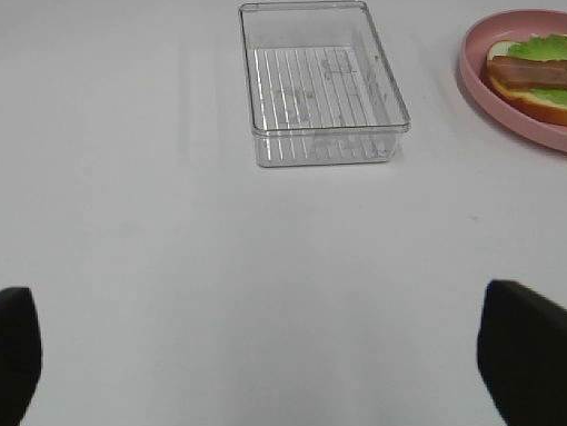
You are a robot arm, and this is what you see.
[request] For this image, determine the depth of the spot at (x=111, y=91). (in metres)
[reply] ~0.525 m.
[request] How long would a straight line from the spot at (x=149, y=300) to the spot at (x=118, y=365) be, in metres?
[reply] ~0.049 m.
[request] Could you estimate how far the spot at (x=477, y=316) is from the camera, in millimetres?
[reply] ~406 mm.
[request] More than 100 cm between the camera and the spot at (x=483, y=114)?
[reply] No.
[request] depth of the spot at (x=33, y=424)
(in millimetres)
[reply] ~340 mm.
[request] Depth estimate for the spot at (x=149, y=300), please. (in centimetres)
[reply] ~39.4 cm.
